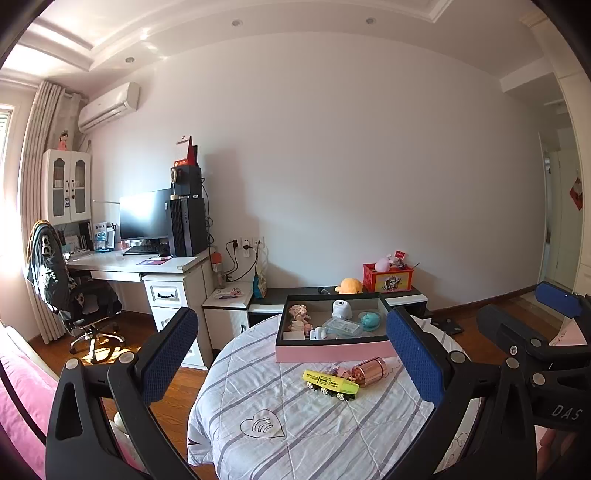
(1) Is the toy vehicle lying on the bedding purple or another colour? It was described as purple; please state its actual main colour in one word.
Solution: Yellow
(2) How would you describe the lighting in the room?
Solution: Bright, with daylight from the left
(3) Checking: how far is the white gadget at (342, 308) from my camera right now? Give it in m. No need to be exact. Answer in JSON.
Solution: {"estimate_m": 0.6}
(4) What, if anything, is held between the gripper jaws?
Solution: Nothing
